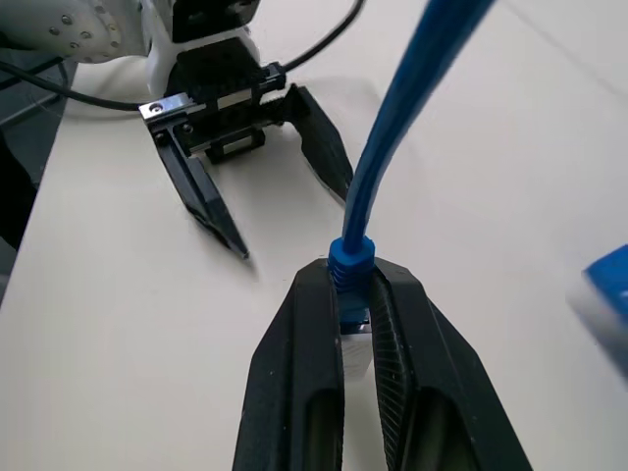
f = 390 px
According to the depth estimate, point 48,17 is 221 mm from the camera.
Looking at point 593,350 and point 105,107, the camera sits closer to point 593,350.
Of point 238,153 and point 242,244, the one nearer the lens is point 242,244.
